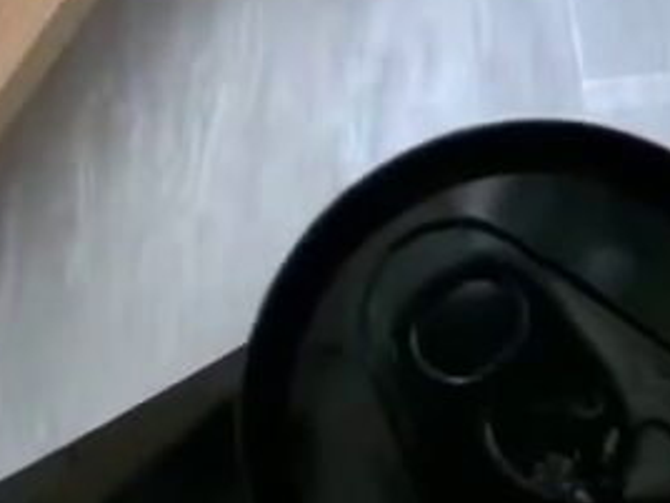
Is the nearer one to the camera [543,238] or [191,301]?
[543,238]

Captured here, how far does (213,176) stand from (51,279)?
53 mm

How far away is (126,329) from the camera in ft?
0.78

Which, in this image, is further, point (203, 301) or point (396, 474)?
point (203, 301)

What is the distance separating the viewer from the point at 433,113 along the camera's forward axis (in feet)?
0.78

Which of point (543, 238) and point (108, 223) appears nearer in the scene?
point (543, 238)

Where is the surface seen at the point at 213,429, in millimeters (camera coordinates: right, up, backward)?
(-12, -18, -85)

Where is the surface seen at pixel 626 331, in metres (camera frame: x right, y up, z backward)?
(0.033, -0.009, -0.087)

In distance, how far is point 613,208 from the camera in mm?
89

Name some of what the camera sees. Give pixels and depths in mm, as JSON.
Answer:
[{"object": "dark-topped can", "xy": [536, 404], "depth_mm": 87}]

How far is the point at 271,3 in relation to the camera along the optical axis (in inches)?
9.56

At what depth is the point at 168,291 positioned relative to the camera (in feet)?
0.78

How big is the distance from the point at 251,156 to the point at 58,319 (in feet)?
0.23

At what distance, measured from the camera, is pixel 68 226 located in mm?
240

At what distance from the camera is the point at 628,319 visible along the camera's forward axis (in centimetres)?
8.7

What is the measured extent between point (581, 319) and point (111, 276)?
0.18 m

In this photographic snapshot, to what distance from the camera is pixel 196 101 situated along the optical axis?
0.24m

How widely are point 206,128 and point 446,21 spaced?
0.08 m
